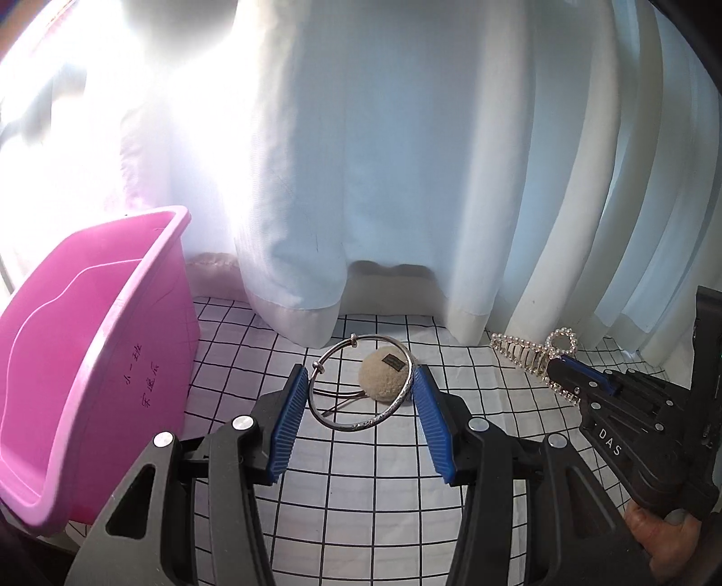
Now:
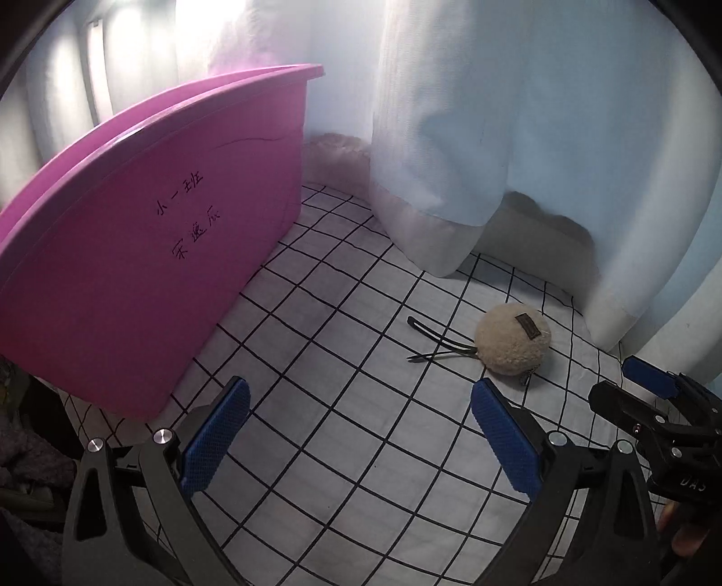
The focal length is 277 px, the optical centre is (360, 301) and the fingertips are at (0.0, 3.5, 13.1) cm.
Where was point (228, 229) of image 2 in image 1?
[164, 371]
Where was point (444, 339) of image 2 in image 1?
[339, 393]
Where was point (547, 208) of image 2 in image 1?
[387, 263]
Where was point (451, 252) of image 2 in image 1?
[321, 328]
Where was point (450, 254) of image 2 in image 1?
[321, 329]
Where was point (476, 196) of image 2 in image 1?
[326, 285]
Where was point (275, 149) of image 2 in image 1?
[173, 294]
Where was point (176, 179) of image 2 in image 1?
[128, 356]
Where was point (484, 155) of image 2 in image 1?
[322, 256]
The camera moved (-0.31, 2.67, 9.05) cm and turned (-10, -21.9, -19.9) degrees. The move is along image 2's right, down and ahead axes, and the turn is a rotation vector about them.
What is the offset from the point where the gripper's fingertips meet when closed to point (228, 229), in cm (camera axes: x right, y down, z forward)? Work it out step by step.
Same point in image 1: (164, 371)
Lens distortion: too large to triangulate
Estimated depth ≈ 18.7 cm
Right of the camera ≈ -10.0 cm
Down from the camera ≈ -5.5 cm
Offset = (right, down, depth) − fingertips = (-10.0, -5.5, 18.7) − (0.0, 3.5, 13.1) = (-10.0, -9.0, 5.6) cm
Between the fingers? no
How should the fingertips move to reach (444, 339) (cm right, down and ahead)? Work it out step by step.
Same point in image 1: (339, 393)
Lens distortion: too large to triangulate
Estimated depth ≈ 22.9 cm
Right of the camera ≈ 7.2 cm
Down from the camera ≈ 3.2 cm
Offset = (right, down, depth) − fingertips = (7.2, 3.2, 22.9) − (0.0, 3.5, 13.1) = (7.2, -0.3, 9.8) cm
Between the fingers? no
